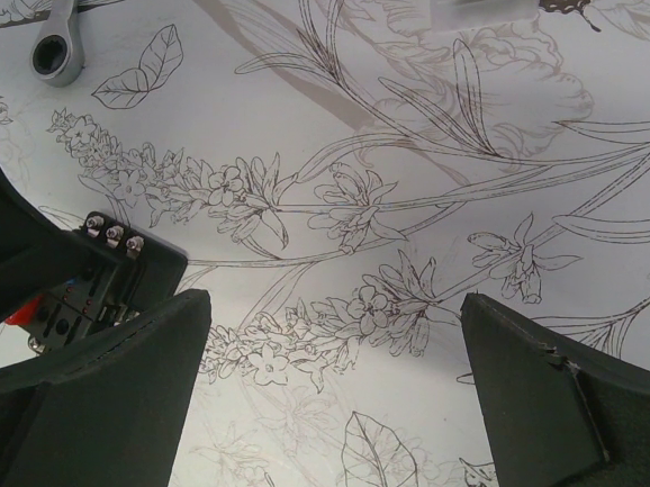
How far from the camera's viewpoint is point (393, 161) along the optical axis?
21.5cm

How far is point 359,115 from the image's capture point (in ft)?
0.734

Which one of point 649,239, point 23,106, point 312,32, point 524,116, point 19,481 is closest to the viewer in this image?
point 19,481

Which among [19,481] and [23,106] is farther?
[23,106]

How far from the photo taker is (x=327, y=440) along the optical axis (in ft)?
0.664

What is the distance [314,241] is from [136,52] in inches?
6.58

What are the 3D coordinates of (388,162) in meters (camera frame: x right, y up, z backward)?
(0.031, 0.039, -0.215)

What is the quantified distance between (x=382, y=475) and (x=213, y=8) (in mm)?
266

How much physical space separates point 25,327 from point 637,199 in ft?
0.997

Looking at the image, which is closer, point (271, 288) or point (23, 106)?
point (271, 288)

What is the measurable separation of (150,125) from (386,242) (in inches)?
6.14

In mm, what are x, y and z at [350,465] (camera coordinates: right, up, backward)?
(12, -100, -198)

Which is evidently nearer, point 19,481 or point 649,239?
point 19,481

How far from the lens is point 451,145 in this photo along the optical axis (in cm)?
20.8

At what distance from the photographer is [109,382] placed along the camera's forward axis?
0.083 m

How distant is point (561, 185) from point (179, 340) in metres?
0.169

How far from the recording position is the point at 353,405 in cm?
20.2

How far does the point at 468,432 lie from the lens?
186mm

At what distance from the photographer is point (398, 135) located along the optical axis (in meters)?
0.216

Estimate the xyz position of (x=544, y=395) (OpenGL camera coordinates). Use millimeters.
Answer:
(47, -33, -92)

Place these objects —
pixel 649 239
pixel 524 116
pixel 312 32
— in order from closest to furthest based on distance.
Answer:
pixel 649 239 < pixel 524 116 < pixel 312 32

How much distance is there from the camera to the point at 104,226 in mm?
250

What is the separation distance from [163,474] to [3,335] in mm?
215
